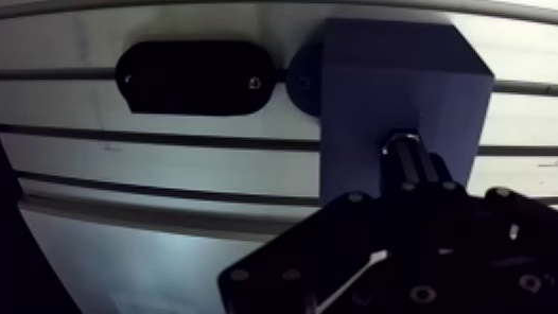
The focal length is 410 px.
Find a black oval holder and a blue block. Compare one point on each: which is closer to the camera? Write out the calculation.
Black oval holder: pixel (191, 76), depth: about 22.7 cm
Blue block: pixel (404, 85), depth: about 16.9 cm
Comparison: 16.9 < 22.7
Closer to the camera: blue block
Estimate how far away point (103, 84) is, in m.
0.244
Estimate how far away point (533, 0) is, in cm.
21.6
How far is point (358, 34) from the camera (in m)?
0.201
